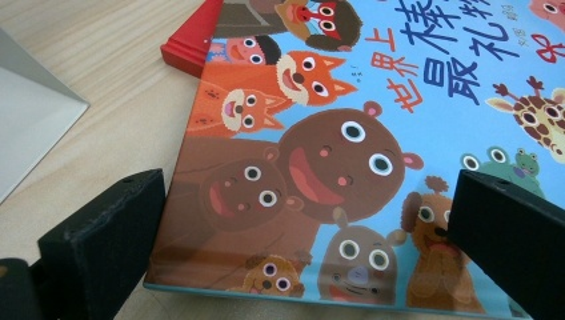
Let me know the depth of the book near <372, 134>. Measure in centimetres. Somewhere near 10.3 centimeters.
closer to camera: the spot at pixel <397, 63> or the spot at pixel <487, 306>? The spot at pixel <487, 306> is closest.
Quick one: the spot at pixel <512, 67> or the spot at pixel <456, 266>, which is farther out from the camera? The spot at pixel <512, 67> lies farther out.
depth check: the spot at pixel <152, 95> vs the spot at pixel <385, 82>, which is farther The spot at pixel <152, 95>, I'd say.
So how far away from us is the spot at pixel <368, 70> in this picture (centimetres)? 12.2 centimeters.
Let me check the distance from the spot at pixel <385, 82> to the book near <372, 134>. Measure in centimetres. About 3.0 centimeters.
Work out how far the spot at pixel <152, 95> is from the spot at pixel <397, 63>. Measure in centimetres. My estimate is 11.8 centimeters.
